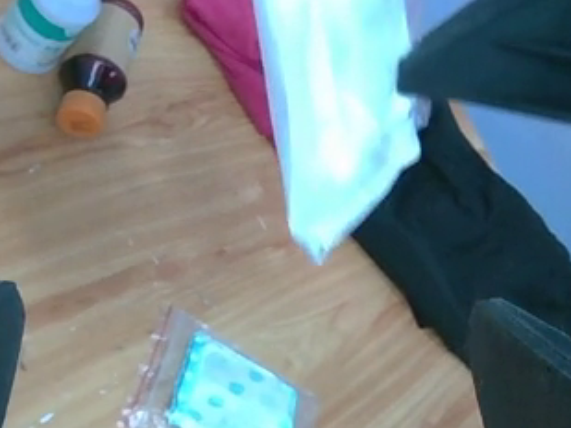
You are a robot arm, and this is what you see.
Q1. What's the distance to the brown orange-capped bottle at (93, 67) from the camera position?
A1. Relative to the camera, the brown orange-capped bottle at (93, 67) sits at a depth of 0.495 m.

Q2. How far is the brown orange-capped bottle at (93, 67) away from the white bottle at (52, 8)?
A2. Going straight from the brown orange-capped bottle at (93, 67) to the white bottle at (52, 8) covers 0.047 m.

Q3. How long would a straight line from the spot at (278, 4) to the spot at (132, 118) be?
A3. A string stretched from the spot at (278, 4) to the spot at (132, 118) would measure 0.365 m.

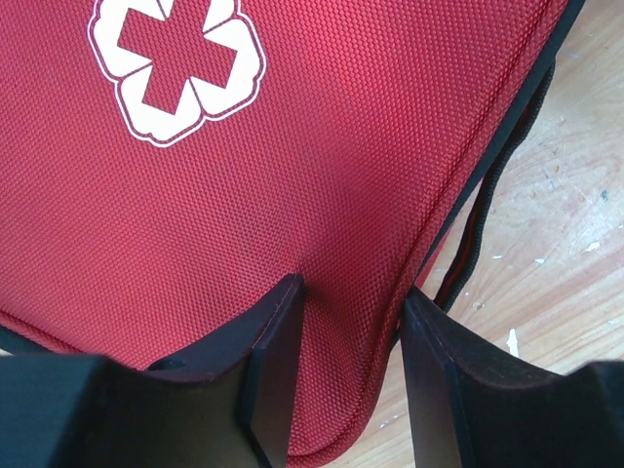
Q4. What's the distance to the red lid fabric at (226, 195) from the camera position?
A4. Relative to the camera, the red lid fabric at (226, 195) sits at a depth of 0.148 m.

Q5. How far is the spot at (173, 324) away from the red lid fabric at (226, 195)?
A5. Going straight from the spot at (173, 324) to the red lid fabric at (226, 195) covers 0.051 m.

Q6. How long would a straight line from the spot at (299, 225) to the spot at (134, 232) be?
A6. A string stretched from the spot at (299, 225) to the spot at (134, 232) would measure 0.062 m.

